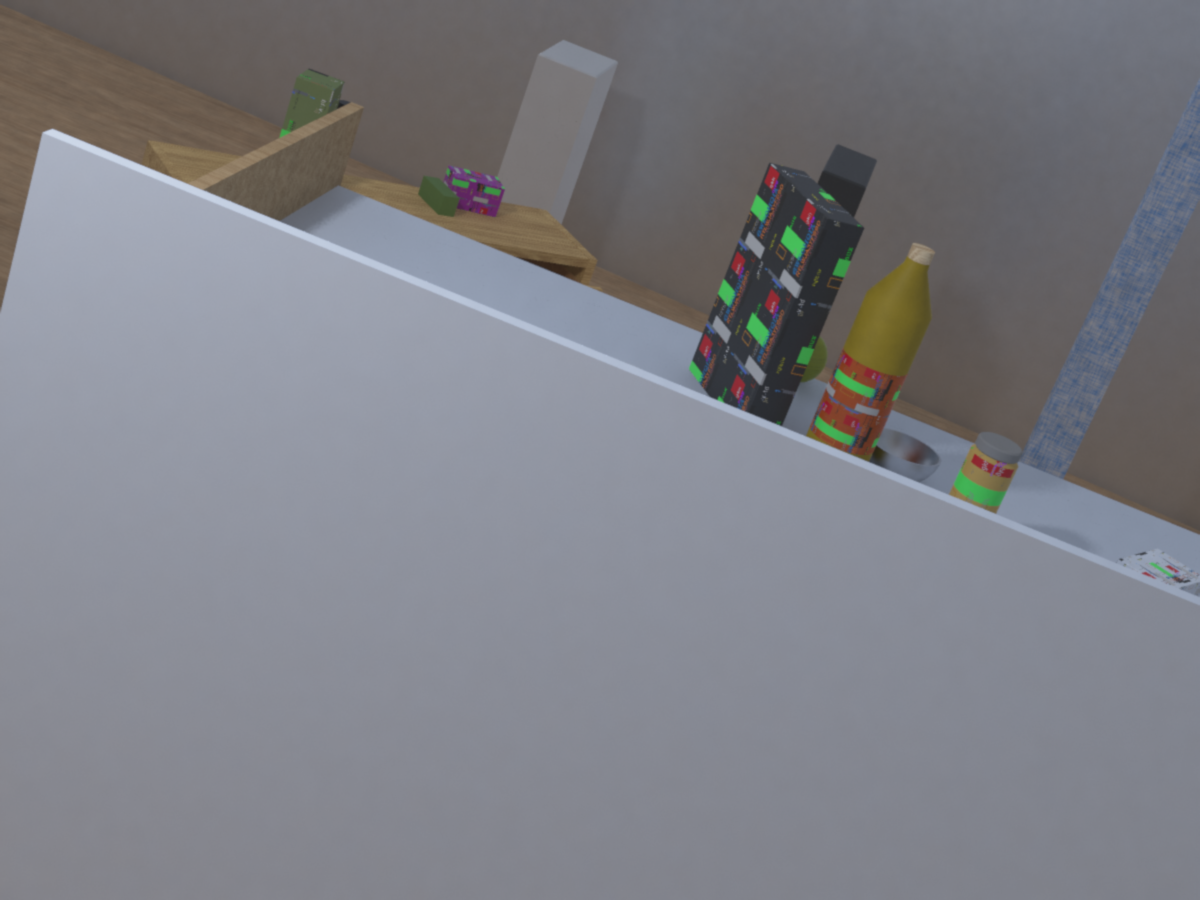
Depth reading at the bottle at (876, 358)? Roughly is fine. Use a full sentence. The range from the camera to the bottle at (876, 358) is 2.4 metres.
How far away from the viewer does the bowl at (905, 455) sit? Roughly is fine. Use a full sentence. As far as I can tell, the bowl at (905, 455) is 2.6 metres from the camera.
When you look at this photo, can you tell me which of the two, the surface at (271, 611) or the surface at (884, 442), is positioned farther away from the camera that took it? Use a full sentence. Of the surface at (271, 611) and the surface at (884, 442), the one sitting further away is the surface at (884, 442).
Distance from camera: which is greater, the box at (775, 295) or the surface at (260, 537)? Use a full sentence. Of the box at (775, 295) and the surface at (260, 537), the one farther from the camera is the box at (775, 295).
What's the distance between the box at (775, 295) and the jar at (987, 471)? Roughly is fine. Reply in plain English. Straight-line distance, the box at (775, 295) to the jar at (987, 471): 0.3 metres.
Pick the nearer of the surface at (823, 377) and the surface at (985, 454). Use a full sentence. Out of the surface at (823, 377) and the surface at (985, 454), closest to the camera is the surface at (985, 454).
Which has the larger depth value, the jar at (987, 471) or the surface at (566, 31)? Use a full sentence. In terms of distance to the camera, between the jar at (987, 471) and the surface at (566, 31) the larger belongs to the surface at (566, 31).
